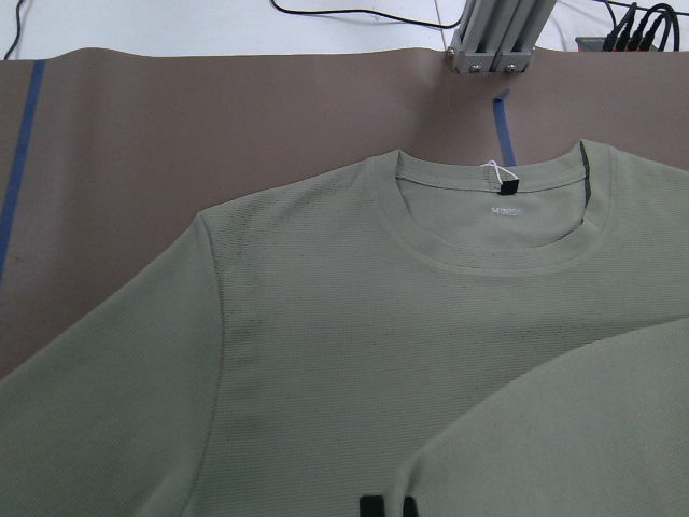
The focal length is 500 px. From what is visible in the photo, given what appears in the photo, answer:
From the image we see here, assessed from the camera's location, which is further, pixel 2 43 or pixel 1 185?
pixel 2 43

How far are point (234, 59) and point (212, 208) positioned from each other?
0.15 meters

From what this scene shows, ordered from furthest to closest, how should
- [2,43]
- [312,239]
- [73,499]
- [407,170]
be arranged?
1. [2,43]
2. [407,170]
3. [312,239]
4. [73,499]

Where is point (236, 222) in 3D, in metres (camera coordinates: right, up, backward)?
(-0.084, 0.027, -0.383)

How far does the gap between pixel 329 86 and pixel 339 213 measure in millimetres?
129

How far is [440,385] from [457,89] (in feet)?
0.87

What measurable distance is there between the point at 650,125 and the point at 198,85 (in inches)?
15.91

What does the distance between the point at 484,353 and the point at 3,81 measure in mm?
456

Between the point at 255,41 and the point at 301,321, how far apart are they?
1.321 ft

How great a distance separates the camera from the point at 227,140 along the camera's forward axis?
415 millimetres

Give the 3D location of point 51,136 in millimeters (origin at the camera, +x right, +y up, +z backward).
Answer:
(-241, 99, -406)

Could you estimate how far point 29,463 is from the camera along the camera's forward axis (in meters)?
0.31

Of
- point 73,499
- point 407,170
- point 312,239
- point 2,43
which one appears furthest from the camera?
point 2,43

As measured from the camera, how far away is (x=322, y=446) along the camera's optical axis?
31.9 centimetres

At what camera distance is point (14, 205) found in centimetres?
37.9

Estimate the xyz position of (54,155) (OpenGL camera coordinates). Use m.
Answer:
(-0.234, 0.081, -0.399)

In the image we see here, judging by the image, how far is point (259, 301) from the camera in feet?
1.18

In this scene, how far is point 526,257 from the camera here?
1.260 feet

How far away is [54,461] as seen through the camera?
0.31m

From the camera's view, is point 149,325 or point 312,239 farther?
point 312,239

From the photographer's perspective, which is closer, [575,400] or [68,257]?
[575,400]

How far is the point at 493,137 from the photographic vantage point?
1.413 feet

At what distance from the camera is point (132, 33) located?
595mm
